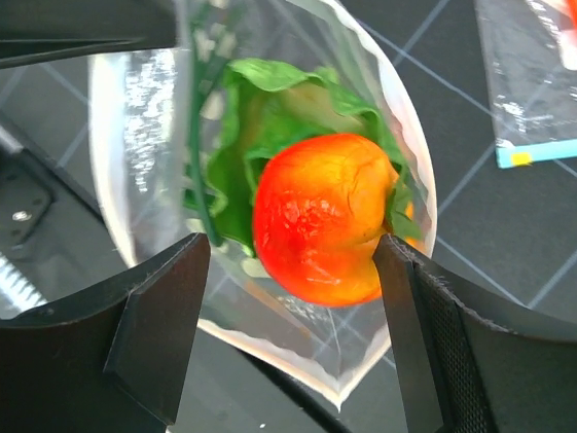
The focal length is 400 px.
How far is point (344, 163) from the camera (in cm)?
14.8
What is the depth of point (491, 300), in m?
0.09
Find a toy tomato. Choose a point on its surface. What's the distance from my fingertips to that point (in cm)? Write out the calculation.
Where the fingertips would meet: pixel (291, 243), depth ≈ 14.9 cm
Toy tomato: pixel (323, 192), depth ≈ 14.6 cm
Ahead = object depth − fingertip depth = 14.6 − 14.9 = -0.3 cm
Right of the fingertips ≈ 1.2 cm
Down from the fingertips ≈ -1.9 cm
Distance = √(ahead² + right² + down²) = √((-0.3)² + 1.2² + (-1.9)²) = 2.3 cm
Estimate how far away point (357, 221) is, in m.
0.14
